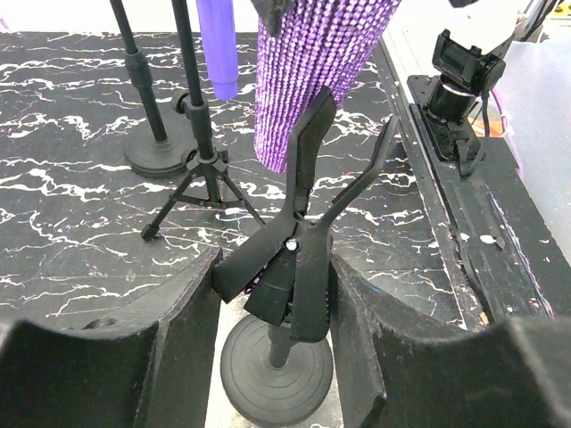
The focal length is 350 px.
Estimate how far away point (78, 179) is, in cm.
46.3
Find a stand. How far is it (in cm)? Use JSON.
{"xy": [277, 375], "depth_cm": 33.9}
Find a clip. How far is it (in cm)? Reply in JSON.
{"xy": [299, 205], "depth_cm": 12.3}
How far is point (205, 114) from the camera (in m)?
0.313
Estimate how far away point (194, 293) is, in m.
0.096
